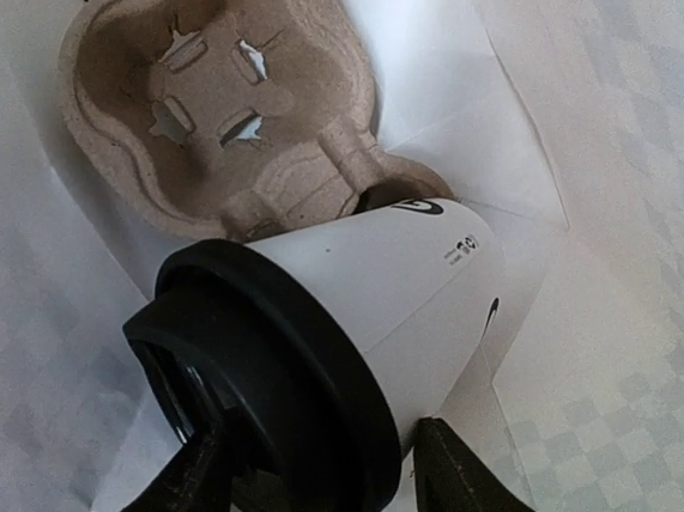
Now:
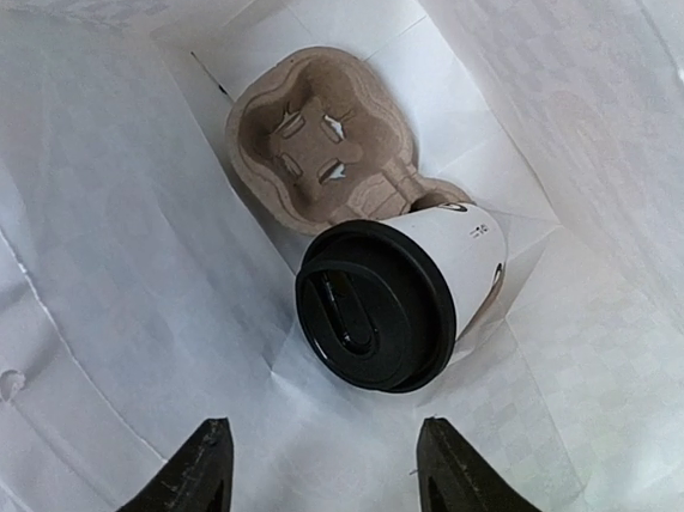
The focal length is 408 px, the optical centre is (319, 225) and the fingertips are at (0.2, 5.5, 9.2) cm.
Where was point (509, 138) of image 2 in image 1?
[518, 99]
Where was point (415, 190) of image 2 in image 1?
[369, 172]
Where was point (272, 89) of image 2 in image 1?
out of view
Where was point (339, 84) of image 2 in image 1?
out of view
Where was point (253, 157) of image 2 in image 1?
[101, 103]
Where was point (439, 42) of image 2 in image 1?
out of view
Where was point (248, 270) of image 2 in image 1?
[56, 324]
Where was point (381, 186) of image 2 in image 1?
[314, 163]
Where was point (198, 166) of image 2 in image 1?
out of view
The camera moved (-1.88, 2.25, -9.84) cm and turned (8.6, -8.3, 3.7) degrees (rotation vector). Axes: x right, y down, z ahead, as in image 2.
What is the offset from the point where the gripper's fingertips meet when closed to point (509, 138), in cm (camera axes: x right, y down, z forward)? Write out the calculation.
Match in image 1: (518, 99)
Lens distortion: large, but it mostly cancels out here
With the camera's turn undone = (518, 99) rotated by (-8.6, 8.3, -3.7) degrees = (580, 141)
Disparity in x = 580 - 509 = 71 px
Pixels from centre = 580 - 319 = 261 px
Depth = (focal length * move right - pixels from centre * move ahead) / disparity = (408 * (-1.88) - 261 * (-9.84)) / 71 = (-767.04 - (-2568.24)) / 71 = 1801.2 / 71 = 25.4 cm
Right of the camera: about 13.0 cm
Down from the camera: about -6.0 cm
From the fingertips = (right, down, depth) - fingertips = (13.0, -6.0, 25.4) - (0.2, 5.5, 9.2) = (12.8, -11.5, 16.2) cm
If I closed now, would that point be between the fingertips? no
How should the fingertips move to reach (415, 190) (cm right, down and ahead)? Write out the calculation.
Match in image 1: (369, 172)
Lens distortion: small
With the camera's turn undone = (369, 172) rotated by (-8.6, 8.3, -3.7) degrees = (428, 228)
Disparity in y = 228 - 190 = 38 px
Pixels from centre = 228 - 225 = 3 px
Depth = (focal length * move down - pixels from centre * move ahead) / disparity = (408 * 2.25 - 3 * (-9.84)) / 38 = (918 - (-29.52)) / 38 = 947.52 / 38 = 24.9 cm
Right of the camera: about 6.0 cm
Down from the camera: about -2.2 cm
From the fingertips = (right, down, depth) - fingertips = (6.0, -2.2, 24.9) - (0.2, 5.5, 9.2) = (5.8, -7.7, 15.7) cm
If I closed now, would that point be between the fingertips? no
